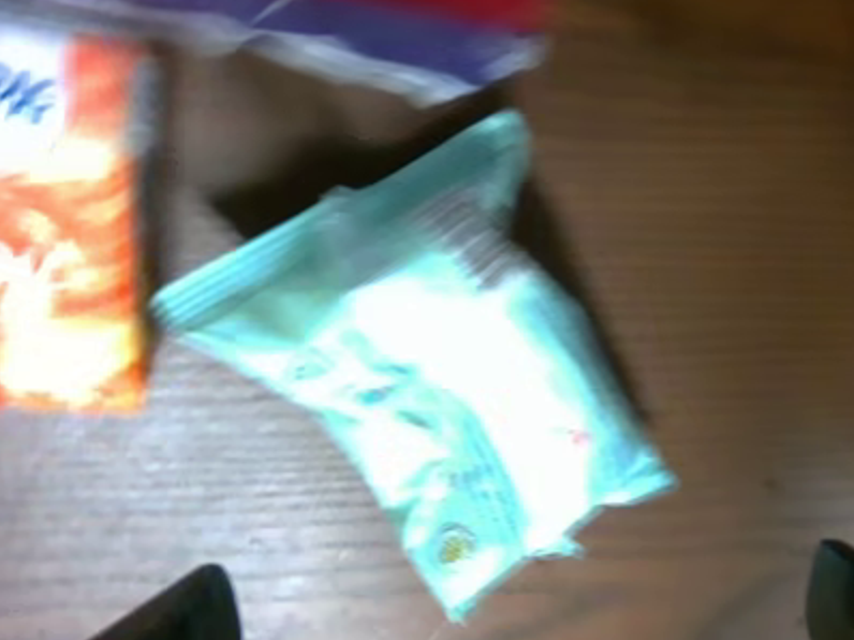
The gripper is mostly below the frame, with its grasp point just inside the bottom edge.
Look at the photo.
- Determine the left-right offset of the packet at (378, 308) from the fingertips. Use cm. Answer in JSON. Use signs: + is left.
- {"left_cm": 2.7}
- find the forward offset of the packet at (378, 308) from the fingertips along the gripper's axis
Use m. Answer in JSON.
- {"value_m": 0.069}
